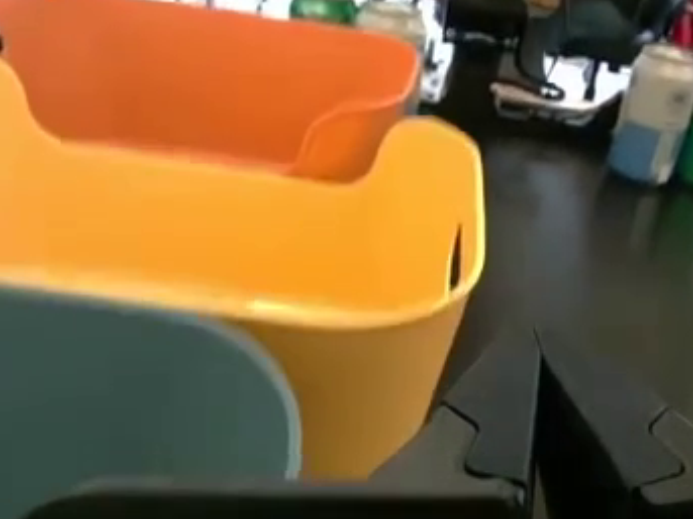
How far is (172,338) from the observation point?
0.170 metres

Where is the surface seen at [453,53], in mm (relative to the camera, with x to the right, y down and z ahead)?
(117, -224, 695)

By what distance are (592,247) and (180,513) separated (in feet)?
1.445

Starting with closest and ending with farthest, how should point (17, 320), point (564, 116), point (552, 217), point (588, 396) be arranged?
1. point (588, 396)
2. point (17, 320)
3. point (552, 217)
4. point (564, 116)

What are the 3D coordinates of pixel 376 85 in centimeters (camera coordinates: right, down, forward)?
(2.4, -13.3, 50.0)

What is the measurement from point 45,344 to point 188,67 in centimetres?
38.5

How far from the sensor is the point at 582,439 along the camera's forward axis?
70mm

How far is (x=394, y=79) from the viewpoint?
0.489 m

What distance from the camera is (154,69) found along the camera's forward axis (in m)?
0.526

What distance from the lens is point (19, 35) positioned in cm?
47.2

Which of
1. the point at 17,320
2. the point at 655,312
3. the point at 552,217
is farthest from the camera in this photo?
the point at 552,217

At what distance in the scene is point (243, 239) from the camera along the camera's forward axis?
0.377 metres

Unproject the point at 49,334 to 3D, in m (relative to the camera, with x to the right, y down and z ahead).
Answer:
(-0.072, 0.018, 0.179)

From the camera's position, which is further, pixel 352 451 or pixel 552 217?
pixel 552 217

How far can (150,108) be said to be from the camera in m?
0.539

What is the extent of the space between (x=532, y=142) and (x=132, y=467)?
1.653ft

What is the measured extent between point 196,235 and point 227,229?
0.018 m

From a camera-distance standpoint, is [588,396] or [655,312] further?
[655,312]

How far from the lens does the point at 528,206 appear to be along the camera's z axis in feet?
1.587

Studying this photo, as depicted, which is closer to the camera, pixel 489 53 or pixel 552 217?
pixel 552 217

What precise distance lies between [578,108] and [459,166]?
16.49 inches

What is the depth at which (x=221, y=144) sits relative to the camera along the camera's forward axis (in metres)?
0.544

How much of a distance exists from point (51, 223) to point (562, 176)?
0.380 meters
